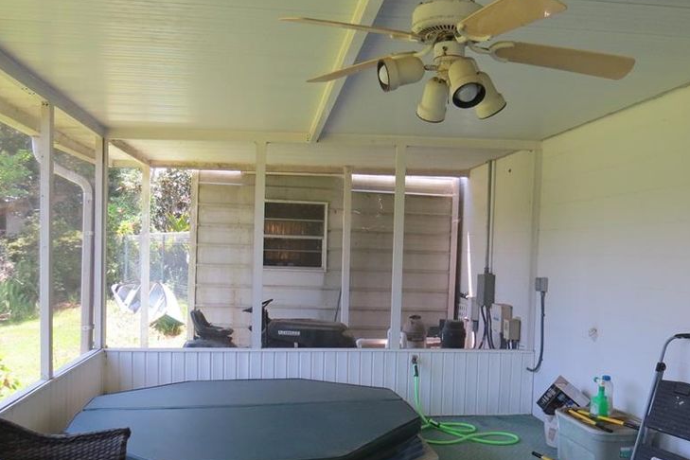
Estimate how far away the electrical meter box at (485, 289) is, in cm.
653.1
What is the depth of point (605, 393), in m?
4.250
